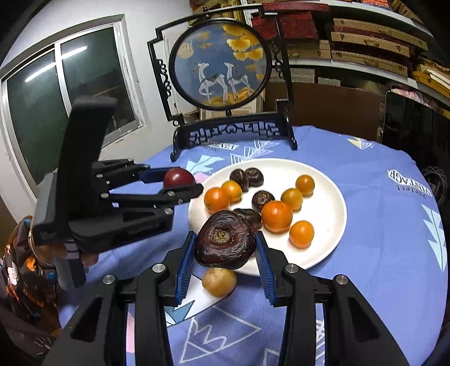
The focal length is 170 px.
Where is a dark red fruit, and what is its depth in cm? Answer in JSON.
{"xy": [175, 177], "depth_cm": 18.5}
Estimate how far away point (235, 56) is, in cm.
38.1
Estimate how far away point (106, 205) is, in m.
0.110
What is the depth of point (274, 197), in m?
0.284
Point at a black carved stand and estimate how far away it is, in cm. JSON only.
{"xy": [266, 124], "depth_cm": 50.4}
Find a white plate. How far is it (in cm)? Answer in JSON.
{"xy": [325, 210], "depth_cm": 25.2}
